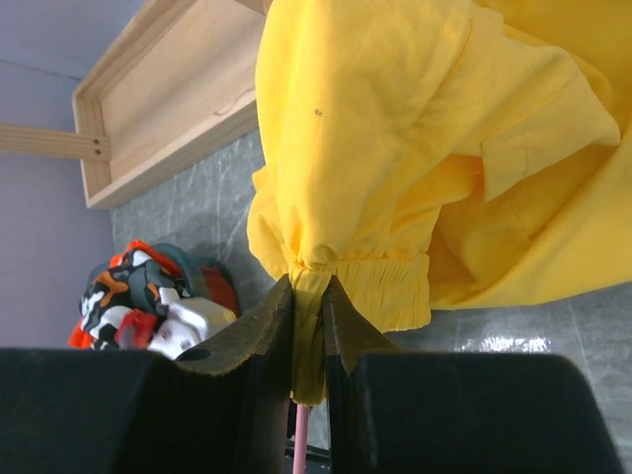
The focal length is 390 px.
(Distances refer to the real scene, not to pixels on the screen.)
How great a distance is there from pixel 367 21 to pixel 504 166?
108mm

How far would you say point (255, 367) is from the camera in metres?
0.067

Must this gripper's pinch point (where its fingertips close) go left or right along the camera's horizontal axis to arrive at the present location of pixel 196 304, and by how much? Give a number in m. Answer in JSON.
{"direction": "left", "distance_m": 0.138}

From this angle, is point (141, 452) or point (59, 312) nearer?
point (141, 452)

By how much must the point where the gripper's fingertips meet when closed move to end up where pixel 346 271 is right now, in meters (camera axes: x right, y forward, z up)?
(0.015, 0.015, 0.003)

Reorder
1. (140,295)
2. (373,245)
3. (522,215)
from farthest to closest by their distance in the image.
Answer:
1. (140,295)
2. (522,215)
3. (373,245)

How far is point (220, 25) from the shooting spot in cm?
52.4

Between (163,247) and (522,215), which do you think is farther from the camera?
(163,247)

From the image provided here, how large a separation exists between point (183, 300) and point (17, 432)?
434 millimetres

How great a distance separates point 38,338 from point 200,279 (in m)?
0.460

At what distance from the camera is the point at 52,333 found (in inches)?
28.36

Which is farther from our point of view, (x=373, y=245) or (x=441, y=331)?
(x=441, y=331)

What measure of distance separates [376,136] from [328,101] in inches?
0.95

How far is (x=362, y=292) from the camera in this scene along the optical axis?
17.5cm

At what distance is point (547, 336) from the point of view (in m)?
0.296

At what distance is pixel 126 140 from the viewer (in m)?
0.723

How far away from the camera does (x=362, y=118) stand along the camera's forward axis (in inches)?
5.46

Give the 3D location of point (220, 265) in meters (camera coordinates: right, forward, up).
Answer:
(-0.149, 0.562, -0.044)

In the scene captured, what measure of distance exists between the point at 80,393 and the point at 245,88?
0.515 meters

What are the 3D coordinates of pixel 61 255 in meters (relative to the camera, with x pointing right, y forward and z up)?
(-0.515, 0.755, -0.040)

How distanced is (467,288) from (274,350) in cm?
24.2

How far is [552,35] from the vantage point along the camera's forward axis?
24.3 cm

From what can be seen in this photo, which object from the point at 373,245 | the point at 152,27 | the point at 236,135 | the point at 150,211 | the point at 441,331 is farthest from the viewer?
the point at 150,211

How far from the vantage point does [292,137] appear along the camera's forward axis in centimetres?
13.6

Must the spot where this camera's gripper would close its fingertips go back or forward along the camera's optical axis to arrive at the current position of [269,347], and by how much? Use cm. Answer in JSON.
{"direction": "back", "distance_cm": 6.9}

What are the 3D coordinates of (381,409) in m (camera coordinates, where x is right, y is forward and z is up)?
(0.005, 0.031, -0.014)

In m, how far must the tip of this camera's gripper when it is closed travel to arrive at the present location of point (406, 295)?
0.072
